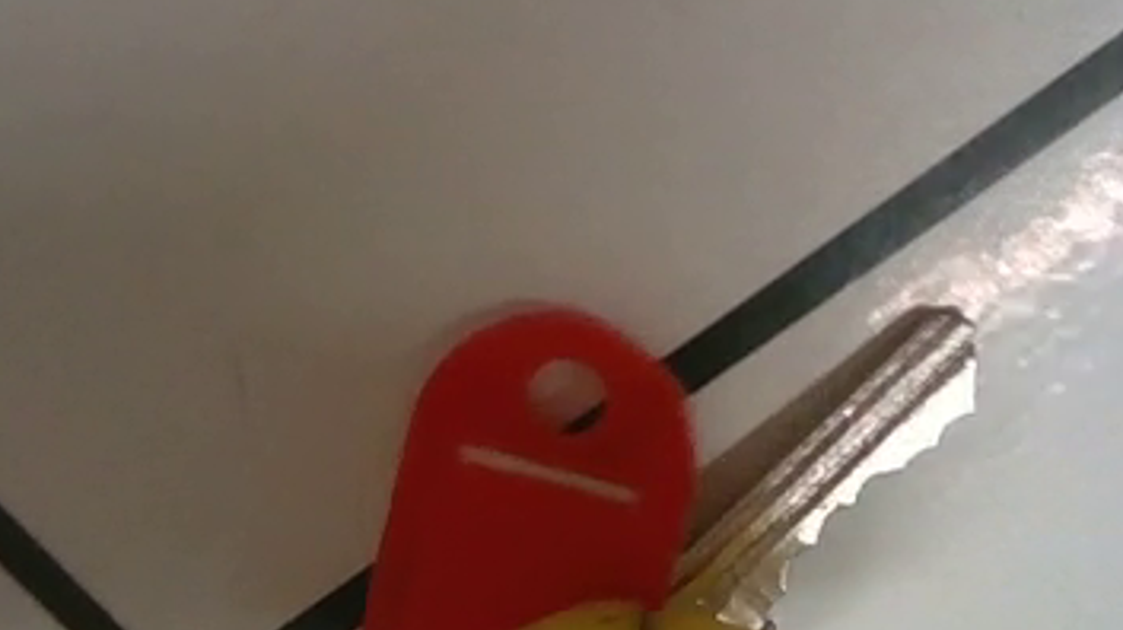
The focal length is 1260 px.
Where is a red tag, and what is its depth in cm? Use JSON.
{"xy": [532, 513], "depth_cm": 9.6}
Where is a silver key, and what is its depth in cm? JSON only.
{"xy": [898, 408], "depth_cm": 10.0}
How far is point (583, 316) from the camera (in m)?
0.096
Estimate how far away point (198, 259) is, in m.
0.094
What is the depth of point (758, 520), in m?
0.101
